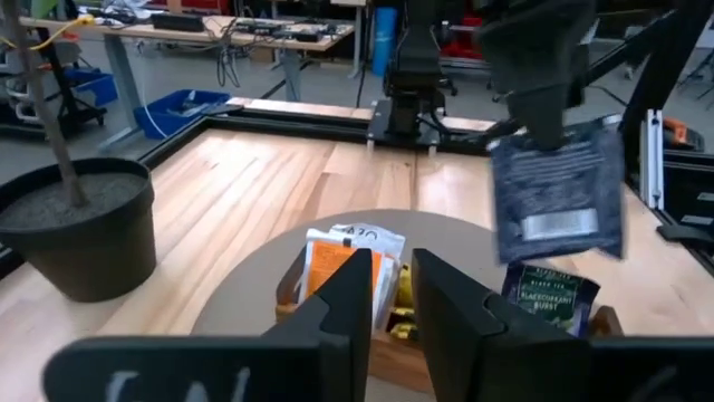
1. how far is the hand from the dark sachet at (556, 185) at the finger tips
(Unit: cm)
My estimate: 14cm.
